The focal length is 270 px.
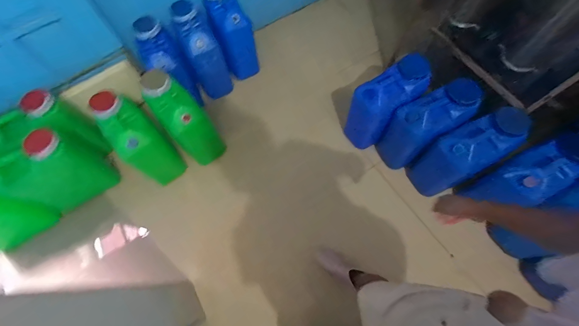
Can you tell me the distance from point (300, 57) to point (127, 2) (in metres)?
0.83

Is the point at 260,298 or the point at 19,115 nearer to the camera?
the point at 19,115

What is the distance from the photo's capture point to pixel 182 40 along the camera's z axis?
1.31 metres

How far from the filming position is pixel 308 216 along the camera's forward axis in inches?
63.24

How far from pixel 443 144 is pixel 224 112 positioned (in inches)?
44.05

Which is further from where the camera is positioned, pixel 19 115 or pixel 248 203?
pixel 248 203

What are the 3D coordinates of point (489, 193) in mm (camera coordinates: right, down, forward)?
(775, 120, 1043)

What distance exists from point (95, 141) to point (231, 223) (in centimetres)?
79.8

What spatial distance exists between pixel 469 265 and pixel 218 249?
1236 millimetres

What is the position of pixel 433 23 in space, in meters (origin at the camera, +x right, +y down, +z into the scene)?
(0.618, -0.600, 1.152)

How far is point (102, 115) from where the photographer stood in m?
1.07

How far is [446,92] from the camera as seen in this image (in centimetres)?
107.1

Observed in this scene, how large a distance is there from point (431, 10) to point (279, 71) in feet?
2.55

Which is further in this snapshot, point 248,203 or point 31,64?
point 248,203

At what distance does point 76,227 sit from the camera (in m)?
1.39

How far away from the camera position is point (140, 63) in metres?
1.28

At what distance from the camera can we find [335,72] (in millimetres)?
1482

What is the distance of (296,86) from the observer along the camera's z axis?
1553 millimetres

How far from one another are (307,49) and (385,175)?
79.3 cm

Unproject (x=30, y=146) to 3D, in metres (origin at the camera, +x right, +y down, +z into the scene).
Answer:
(-1.060, -0.069, 1.102)

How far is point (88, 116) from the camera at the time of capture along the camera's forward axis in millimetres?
1254
